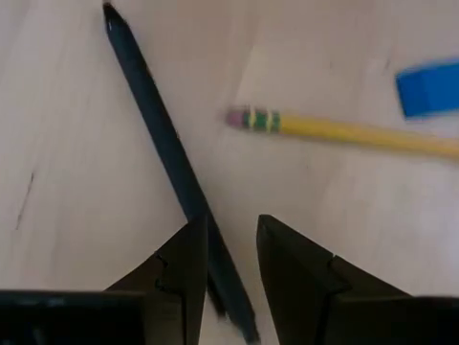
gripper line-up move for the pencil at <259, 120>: 16mm to the right / 34mm up
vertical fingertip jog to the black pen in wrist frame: 24mm down
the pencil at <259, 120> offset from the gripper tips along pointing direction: 28mm
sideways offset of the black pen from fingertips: 2mm to the right
